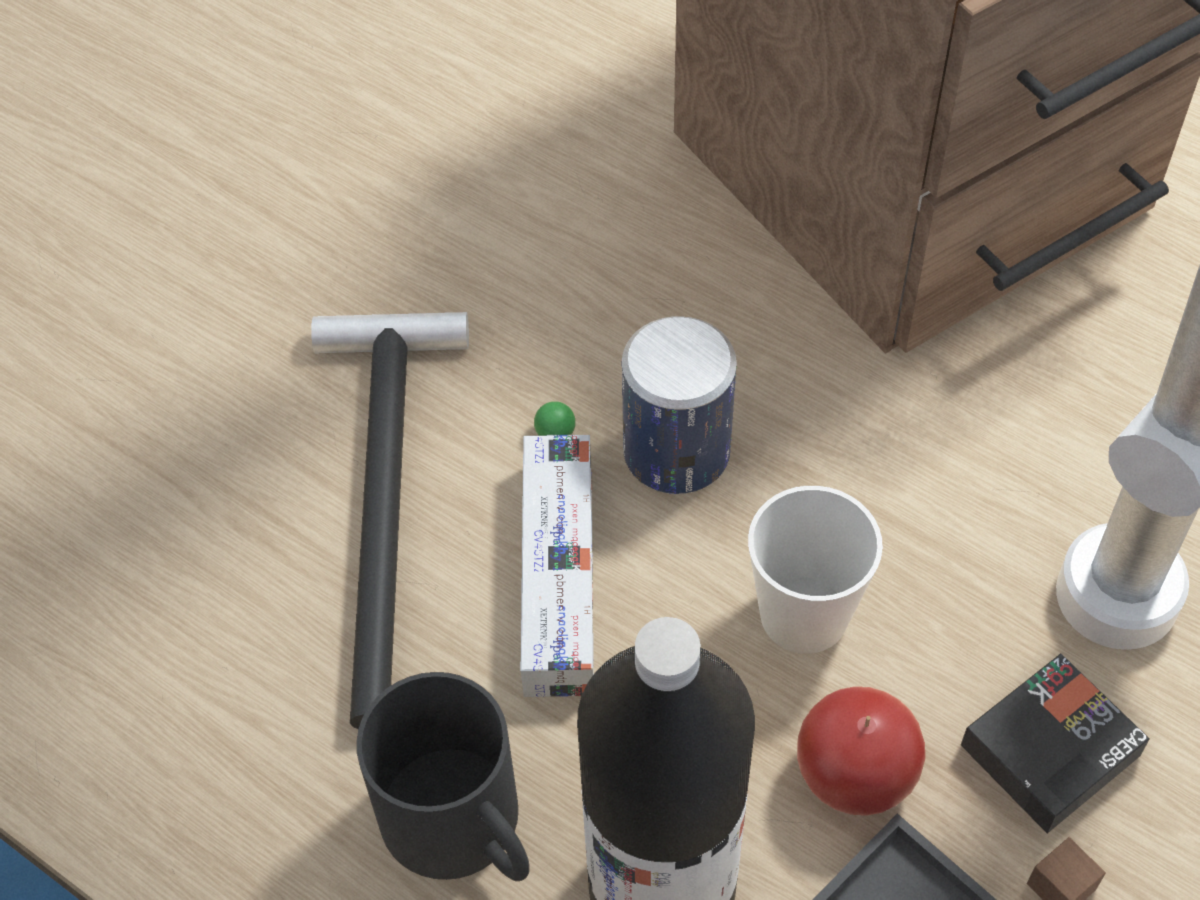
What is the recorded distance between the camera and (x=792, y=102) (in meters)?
1.254

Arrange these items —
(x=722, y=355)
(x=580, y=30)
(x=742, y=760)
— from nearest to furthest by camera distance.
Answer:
(x=742, y=760) < (x=722, y=355) < (x=580, y=30)

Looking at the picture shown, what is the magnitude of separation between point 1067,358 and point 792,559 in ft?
0.901

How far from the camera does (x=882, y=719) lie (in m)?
1.084

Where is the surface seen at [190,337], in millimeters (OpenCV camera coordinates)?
(-298, -82, 1339)

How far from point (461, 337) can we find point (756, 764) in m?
0.376

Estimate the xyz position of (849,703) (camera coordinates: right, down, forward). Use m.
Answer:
(0.148, 0.151, 1.092)

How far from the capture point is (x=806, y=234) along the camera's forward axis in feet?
4.371

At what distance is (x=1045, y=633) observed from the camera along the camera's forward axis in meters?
1.191

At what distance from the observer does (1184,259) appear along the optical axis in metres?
1.361

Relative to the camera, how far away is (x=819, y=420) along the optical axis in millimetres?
1287

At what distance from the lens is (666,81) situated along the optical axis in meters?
1.472

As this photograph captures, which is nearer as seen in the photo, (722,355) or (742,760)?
(742,760)

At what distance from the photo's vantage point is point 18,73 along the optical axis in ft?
4.895

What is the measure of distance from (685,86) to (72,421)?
512 millimetres

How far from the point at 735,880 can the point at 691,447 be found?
29.3 cm

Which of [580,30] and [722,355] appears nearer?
[722,355]
